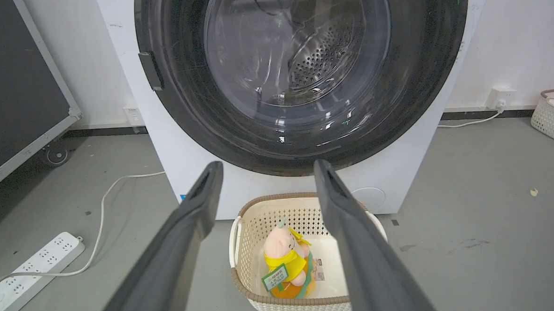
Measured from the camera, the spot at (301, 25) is 39.3 centimeters away.
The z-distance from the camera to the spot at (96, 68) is 93.6 centimeters.
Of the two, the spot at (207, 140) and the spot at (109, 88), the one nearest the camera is the spot at (207, 140).
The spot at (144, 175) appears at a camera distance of 89.2 centimeters.
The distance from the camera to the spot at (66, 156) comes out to 100.3 centimeters.
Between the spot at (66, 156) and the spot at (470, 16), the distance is 144.1 centimeters.
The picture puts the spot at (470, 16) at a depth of 34.7 centimeters.
